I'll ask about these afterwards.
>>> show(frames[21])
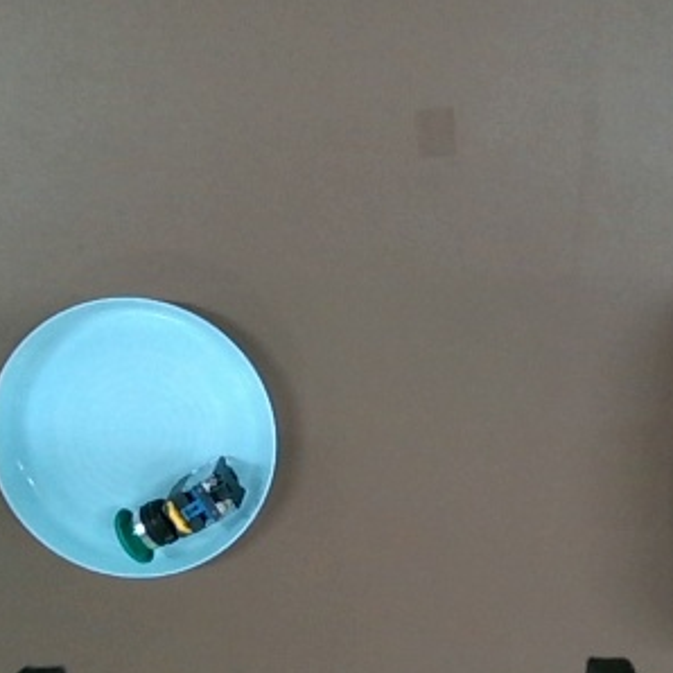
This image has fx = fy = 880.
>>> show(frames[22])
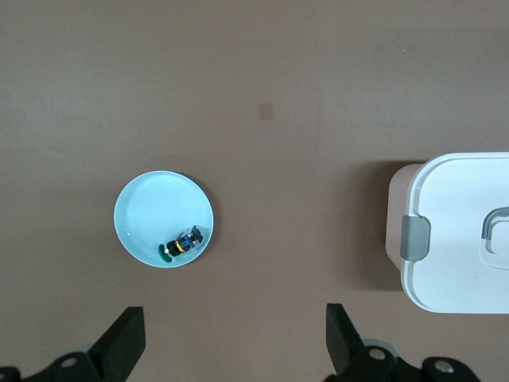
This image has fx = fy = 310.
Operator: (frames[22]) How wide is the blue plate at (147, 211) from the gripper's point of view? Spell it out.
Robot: Eighteen centimetres
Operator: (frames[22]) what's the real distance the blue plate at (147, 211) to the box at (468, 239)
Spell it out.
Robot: Fifty-three centimetres
